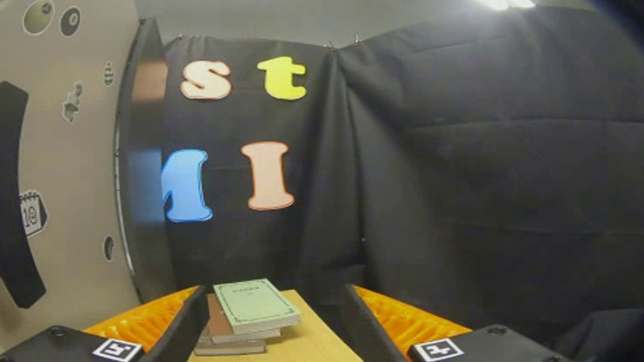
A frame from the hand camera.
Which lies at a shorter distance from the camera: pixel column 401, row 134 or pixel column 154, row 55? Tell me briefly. pixel column 154, row 55
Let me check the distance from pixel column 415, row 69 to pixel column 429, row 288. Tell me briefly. That's roughly 763 mm.
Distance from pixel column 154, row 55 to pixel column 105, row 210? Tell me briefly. Roughly 332 mm in a straight line.
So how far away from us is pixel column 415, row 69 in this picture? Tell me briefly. Its depth is about 800 mm.
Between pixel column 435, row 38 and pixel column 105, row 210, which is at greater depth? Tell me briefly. It would be pixel column 435, row 38.
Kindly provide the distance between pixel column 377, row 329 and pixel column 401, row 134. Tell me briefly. That's roughly 846 mm.
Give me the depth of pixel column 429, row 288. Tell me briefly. 809 mm or so.
